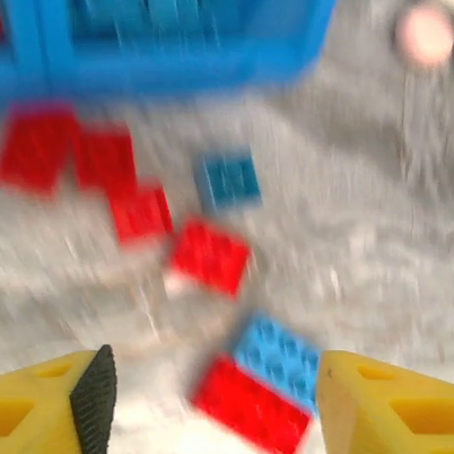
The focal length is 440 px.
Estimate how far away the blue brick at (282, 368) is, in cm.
25.5
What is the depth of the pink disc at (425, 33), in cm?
35.9
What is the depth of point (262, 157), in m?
0.299
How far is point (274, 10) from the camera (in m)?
0.268
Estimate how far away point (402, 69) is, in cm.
35.6
